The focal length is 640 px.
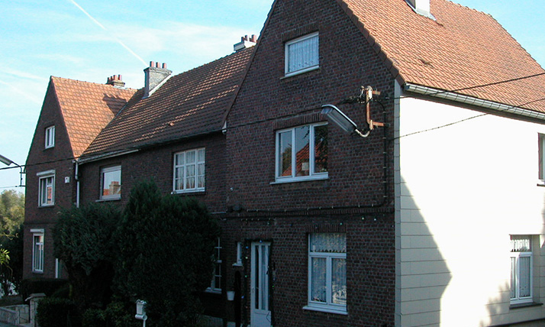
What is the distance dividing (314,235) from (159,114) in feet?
33.4

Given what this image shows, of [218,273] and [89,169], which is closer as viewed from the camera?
[218,273]

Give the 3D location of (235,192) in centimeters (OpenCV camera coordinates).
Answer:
(-98, 75, 1702)

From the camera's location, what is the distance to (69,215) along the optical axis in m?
17.1

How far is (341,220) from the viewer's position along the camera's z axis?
13.9 metres

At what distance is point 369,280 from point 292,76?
5.24 m

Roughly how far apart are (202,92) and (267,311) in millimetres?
8756

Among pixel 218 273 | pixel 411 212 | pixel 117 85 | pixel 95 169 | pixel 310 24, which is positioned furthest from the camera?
pixel 117 85

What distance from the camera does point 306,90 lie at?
49.4ft

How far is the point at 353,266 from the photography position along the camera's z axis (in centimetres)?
1357

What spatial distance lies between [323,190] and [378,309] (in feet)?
9.57

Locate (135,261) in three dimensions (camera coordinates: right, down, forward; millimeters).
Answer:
(-3290, 2353, 15467)

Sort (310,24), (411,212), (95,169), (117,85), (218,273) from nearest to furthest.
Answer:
(411,212) < (310,24) < (218,273) < (95,169) < (117,85)

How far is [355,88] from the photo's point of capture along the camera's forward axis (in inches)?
545

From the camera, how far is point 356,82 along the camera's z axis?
13833 millimetres

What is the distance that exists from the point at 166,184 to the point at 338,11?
857 cm

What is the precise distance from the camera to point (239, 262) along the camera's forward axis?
55.3ft

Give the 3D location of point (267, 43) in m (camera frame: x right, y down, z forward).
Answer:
(-0.13, -3.06, 16.35)

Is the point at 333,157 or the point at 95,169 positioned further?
the point at 95,169

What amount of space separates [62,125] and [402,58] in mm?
17262

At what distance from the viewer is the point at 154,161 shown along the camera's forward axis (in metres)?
21.0

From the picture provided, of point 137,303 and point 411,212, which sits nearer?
point 411,212

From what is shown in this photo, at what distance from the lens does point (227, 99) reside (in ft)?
64.0
